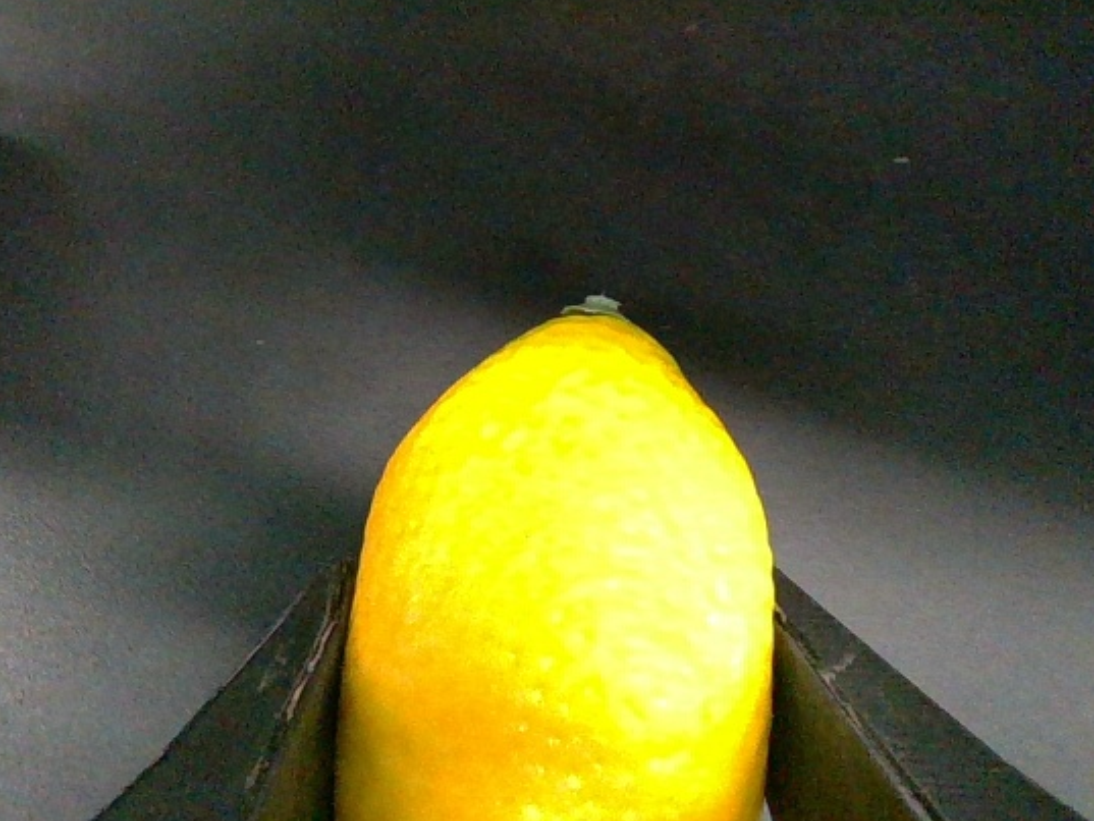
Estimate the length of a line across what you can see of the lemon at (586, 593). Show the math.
Actual size ≈ 4.1 cm
Endpoints: (356, 589), (774, 597)
Size in the image = √((774 - 356)² + (597 - 589)²) = 418 px
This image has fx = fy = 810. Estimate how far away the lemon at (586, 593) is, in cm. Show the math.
Distance = focal length × actual size / size in the image = 810 × 4.1 / 418 = 7.9 cm
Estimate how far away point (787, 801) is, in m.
0.081
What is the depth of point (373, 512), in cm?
8.7
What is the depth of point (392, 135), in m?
0.173
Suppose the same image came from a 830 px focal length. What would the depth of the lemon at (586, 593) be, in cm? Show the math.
Distance = focal length × actual size / size in the image = 830 × 4.1 / 418 = 8.1 cm
